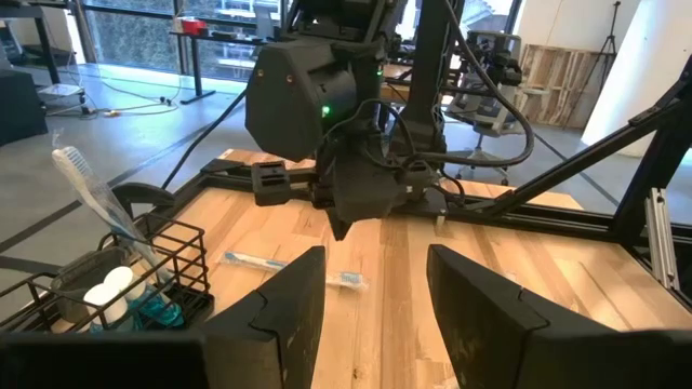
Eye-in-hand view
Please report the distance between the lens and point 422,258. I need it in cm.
50.1
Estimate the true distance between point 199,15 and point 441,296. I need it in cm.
502.3
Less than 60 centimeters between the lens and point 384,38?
yes
